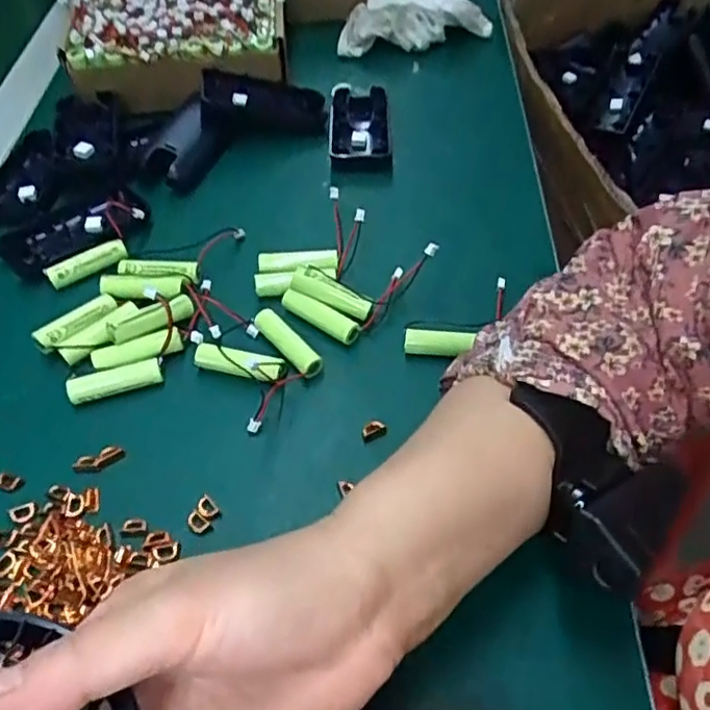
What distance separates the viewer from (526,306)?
0.31 meters

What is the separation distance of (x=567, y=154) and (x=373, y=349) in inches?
8.39

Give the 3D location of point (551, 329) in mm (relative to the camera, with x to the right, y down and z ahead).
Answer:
(87, -11, 291)

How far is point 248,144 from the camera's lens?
20.39 inches

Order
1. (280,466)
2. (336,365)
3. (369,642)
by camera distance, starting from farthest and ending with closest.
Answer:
1. (336,365)
2. (280,466)
3. (369,642)

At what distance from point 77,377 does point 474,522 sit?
23.6 centimetres

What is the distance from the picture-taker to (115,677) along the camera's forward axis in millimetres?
176

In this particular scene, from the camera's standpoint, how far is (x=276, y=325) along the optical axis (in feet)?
1.26

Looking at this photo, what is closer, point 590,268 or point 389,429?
point 590,268

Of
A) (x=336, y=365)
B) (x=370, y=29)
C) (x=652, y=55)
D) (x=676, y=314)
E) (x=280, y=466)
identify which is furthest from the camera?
(x=652, y=55)

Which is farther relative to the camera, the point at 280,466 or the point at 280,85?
the point at 280,85

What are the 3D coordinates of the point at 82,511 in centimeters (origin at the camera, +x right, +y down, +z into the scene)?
(-13.4, 7.7, 32.3)

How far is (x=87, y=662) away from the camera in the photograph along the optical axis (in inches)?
6.84

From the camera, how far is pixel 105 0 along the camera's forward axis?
55.6 cm

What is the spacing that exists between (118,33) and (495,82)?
299 mm

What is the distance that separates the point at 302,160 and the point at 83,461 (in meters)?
0.29

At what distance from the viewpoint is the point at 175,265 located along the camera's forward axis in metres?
0.41

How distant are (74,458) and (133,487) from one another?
0.04 m

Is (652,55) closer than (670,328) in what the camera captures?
No

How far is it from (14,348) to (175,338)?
0.327 ft

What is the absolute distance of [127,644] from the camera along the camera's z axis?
177 mm

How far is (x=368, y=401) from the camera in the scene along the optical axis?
361mm

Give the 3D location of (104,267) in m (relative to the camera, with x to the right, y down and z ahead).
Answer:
(-0.161, -0.057, 0.422)
